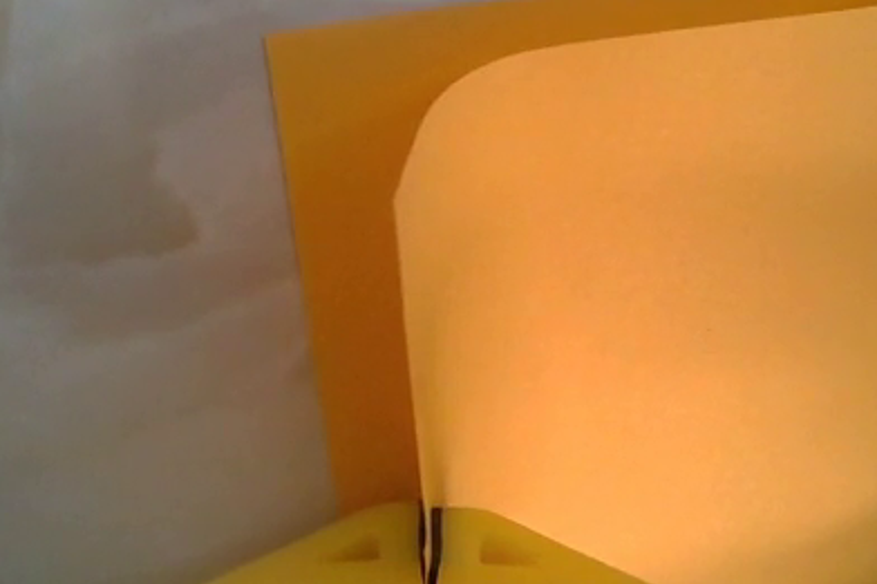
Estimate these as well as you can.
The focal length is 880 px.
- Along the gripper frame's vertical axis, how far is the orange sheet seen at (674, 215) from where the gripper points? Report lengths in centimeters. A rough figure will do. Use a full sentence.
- The gripper's vertical error to the orange sheet seen at (674, 215), expressed in its own frame, is 3 centimeters up.
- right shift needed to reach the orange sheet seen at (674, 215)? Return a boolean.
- True
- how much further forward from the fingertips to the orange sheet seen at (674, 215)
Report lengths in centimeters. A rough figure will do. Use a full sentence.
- Depth-wise, along the approach, the orange sheet seen at (674, 215) lies in front of the fingers by 3 centimeters.
